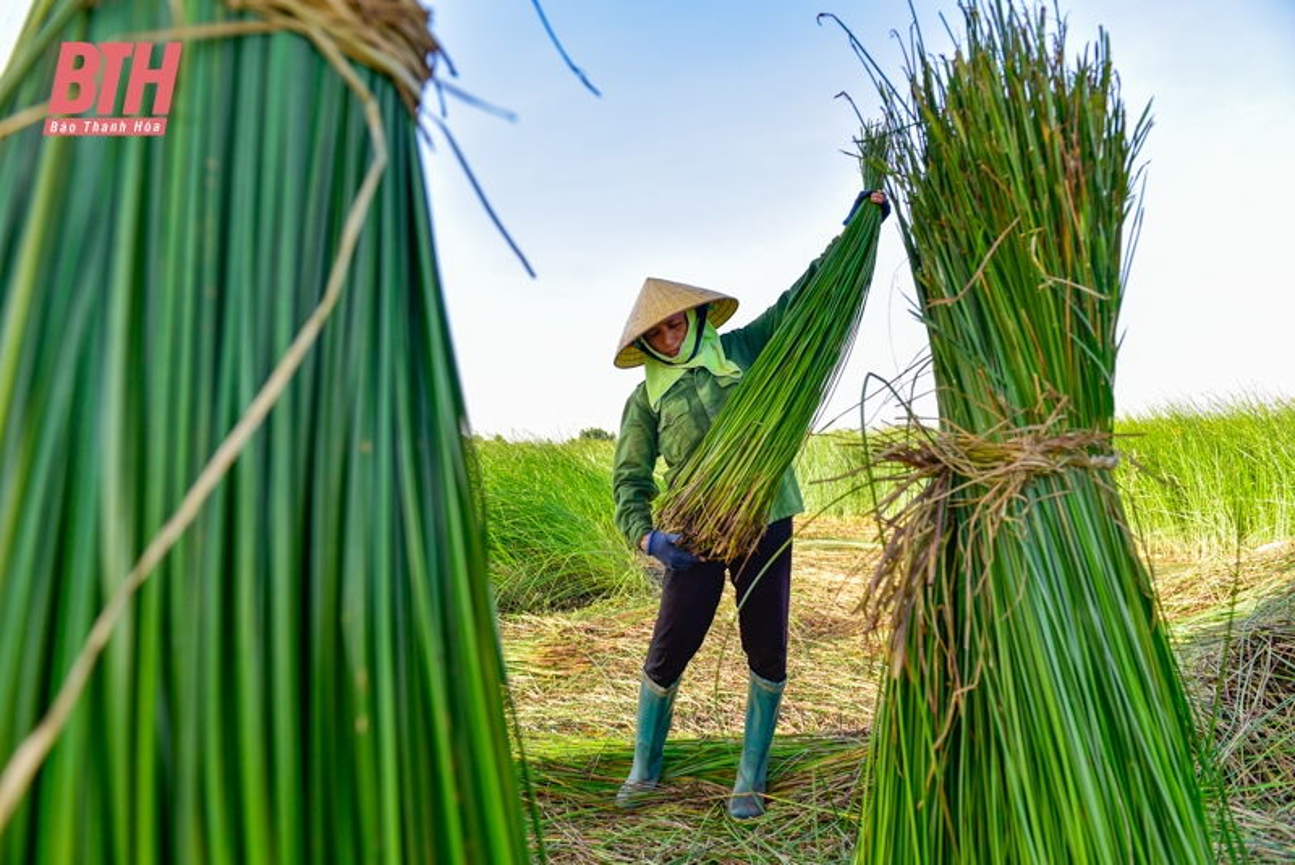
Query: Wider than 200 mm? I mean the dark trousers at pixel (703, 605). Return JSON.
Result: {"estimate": true}
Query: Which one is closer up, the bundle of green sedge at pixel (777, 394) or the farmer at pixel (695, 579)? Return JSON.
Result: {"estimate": "bundle of green sedge"}
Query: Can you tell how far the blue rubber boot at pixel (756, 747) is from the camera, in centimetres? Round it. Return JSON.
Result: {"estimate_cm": 306}
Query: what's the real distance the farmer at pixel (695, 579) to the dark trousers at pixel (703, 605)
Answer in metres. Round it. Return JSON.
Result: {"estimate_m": 0.08}
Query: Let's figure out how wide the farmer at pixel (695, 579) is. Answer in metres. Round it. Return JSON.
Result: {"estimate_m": 0.54}
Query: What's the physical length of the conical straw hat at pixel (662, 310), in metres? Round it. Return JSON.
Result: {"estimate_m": 0.35}
